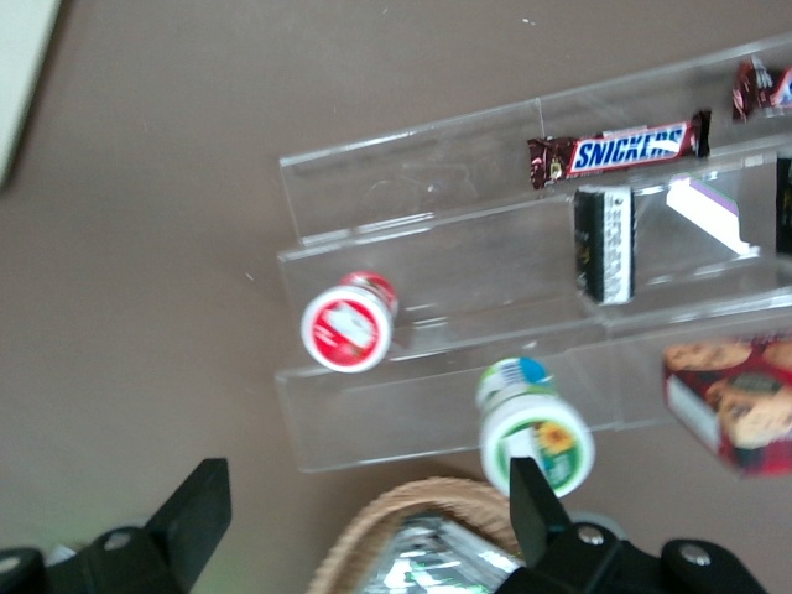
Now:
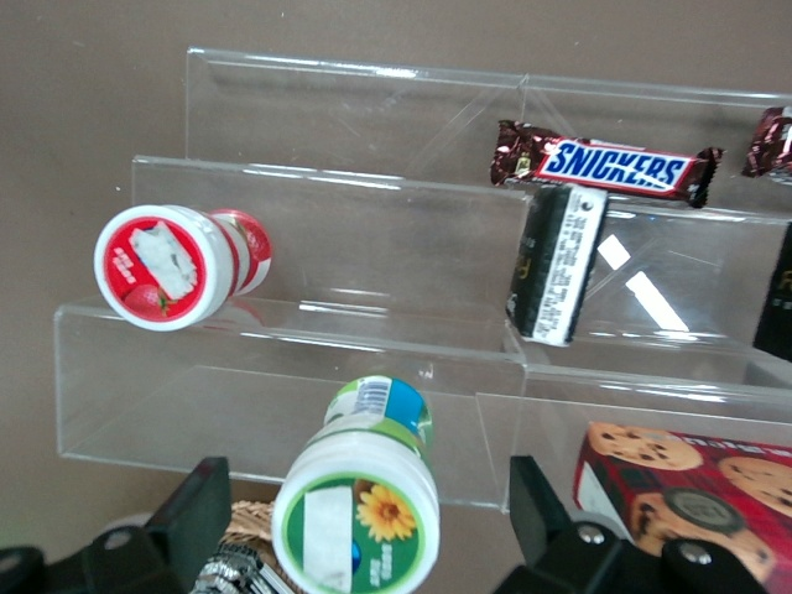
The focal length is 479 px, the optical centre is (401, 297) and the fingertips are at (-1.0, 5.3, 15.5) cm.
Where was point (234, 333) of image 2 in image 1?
[397, 358]
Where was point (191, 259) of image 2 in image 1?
[366, 319]
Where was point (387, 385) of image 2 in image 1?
[517, 363]
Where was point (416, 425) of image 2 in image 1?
[545, 382]
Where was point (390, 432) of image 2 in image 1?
[537, 390]
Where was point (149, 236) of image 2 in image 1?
[336, 313]
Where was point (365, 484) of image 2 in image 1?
[536, 424]
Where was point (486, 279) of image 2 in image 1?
[555, 265]
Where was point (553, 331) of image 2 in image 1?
[618, 293]
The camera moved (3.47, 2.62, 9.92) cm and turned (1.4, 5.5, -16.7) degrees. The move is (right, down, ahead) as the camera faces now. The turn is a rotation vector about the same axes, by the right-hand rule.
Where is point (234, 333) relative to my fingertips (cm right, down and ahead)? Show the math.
Same point in image 1: (397, 358)
Lens distortion: small
With the camera's turn undone = (397, 358) rotated by (-1.4, -5.5, 16.7) degrees = (332, 360)
Parallax in x = 332 - 234 = 98 px
Pixels from centre = 332 - 401 = -69 px
Depth = (focal length * move right - pixels from centre * move ahead) / parallax = (479 * 3.47 - (-69) * 9.92) / 98 = (1662.13 - (-684.48)) / 98 = 2346.61 / 98 = 23.9 cm
Right of the camera = (x - centre x) * depth / focal length = (234 - 401) * 23.9 / 479 = -8.3 cm
Down from the camera = (y - centre y) * depth / focal length = (333 - 297) * 23.9 / 479 = 1.8 cm
From the fingertips = (right, down, depth) - fingertips = (-8.3, 1.8, 23.9) - (-1.0, 5.3, 15.5) = (-7.3, -3.5, 8.4) cm
Between the fingers? no
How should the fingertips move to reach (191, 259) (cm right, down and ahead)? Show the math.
Same point in image 1: (366, 319)
Lens distortion: small
With the camera's turn undone = (366, 319) rotated by (-1.4, -5.5, 16.7) degrees = (313, 313)
Parallax in x = 313 - 191 = 122 px
Pixels from centre = 313 - 401 = -88 px
Depth = (focal length * move right - pixels from centre * move ahead) / parallax = (479 * 3.47 - (-88) * 9.92) / 122 = (1662.13 - (-872.96)) / 122 = 2535.09 / 122 = 20.8 cm
Right of the camera = (x - centre x) * depth / focal length = (191 - 401) * 20.8 / 479 = -9.1 cm
Down from the camera = (y - centre y) * depth / focal length = (259 - 297) * 20.8 / 479 = -1.7 cm
From the fingertips = (right, down, depth) - fingertips = (-9.1, -1.7, 20.8) - (-1.0, 5.3, 15.5) = (-8.1, -7.0, 5.3) cm
Between the fingers? no
